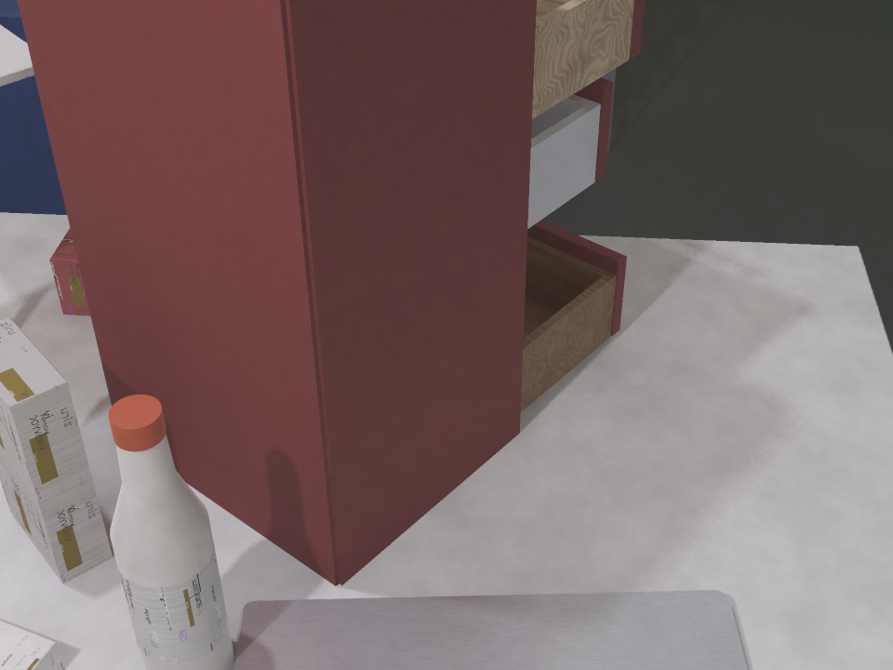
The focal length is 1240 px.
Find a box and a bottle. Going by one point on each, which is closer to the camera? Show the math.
Box: pixel (46, 460), depth ≈ 83.6 cm
Bottle: pixel (165, 549), depth ≈ 73.5 cm
Compare the depths: 73.5 < 83.6
Closer: bottle
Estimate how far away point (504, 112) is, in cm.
81.6
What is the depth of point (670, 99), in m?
2.83
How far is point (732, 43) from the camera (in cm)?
306.3
